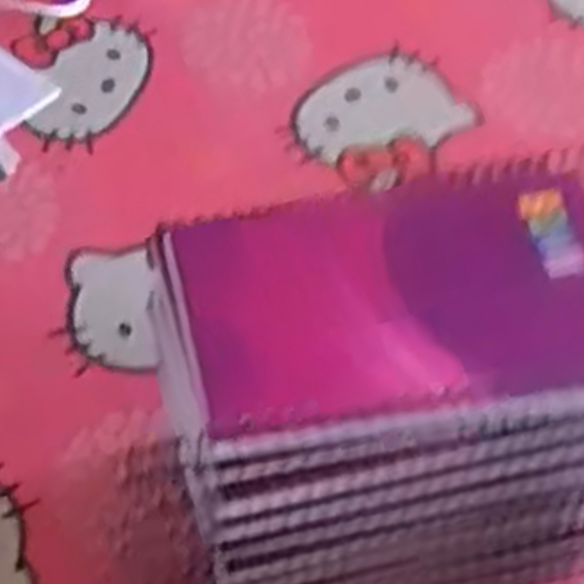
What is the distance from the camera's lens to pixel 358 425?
1.217 feet

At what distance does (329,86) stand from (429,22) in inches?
2.67

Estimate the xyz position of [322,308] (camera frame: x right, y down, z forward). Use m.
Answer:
(0.008, 0.005, 0.380)

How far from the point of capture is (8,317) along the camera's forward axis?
1.733 feet

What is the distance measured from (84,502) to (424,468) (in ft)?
0.473

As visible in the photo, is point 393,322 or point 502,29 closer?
point 393,322

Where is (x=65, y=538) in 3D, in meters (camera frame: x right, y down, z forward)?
(-0.082, 0.089, 0.466)

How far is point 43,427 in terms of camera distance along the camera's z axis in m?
0.497

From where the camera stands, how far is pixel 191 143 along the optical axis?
598 millimetres

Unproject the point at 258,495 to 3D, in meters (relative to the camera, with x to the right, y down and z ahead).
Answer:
(-0.010, 0.059, 0.379)

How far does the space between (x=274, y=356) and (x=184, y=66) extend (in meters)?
0.286

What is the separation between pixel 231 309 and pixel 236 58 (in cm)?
26.8

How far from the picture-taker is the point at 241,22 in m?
0.650

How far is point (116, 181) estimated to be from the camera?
0.585 m

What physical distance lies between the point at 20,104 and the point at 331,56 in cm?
14.8

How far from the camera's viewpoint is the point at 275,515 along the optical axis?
0.386m

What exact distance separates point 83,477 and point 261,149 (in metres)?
0.189

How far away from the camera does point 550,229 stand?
413 mm

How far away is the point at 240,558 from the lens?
396mm
